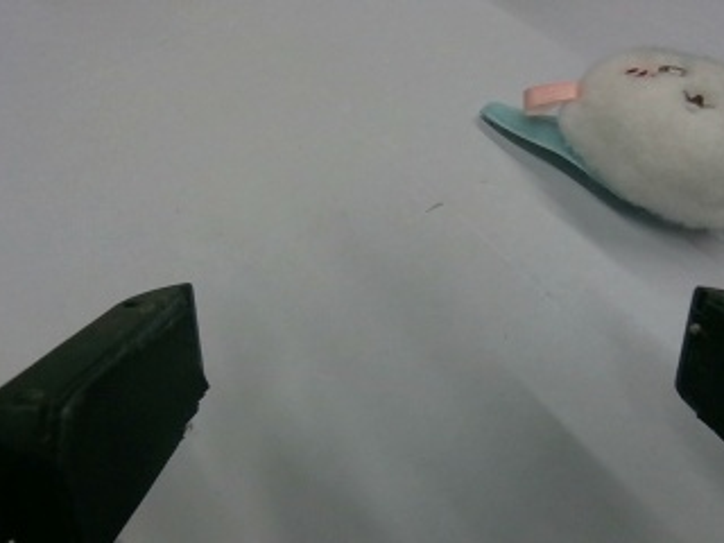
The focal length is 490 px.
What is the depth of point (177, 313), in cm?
7.8
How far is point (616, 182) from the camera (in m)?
0.14
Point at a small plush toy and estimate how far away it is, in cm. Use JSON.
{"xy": [668, 130], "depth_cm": 12.5}
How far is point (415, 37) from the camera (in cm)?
19.3
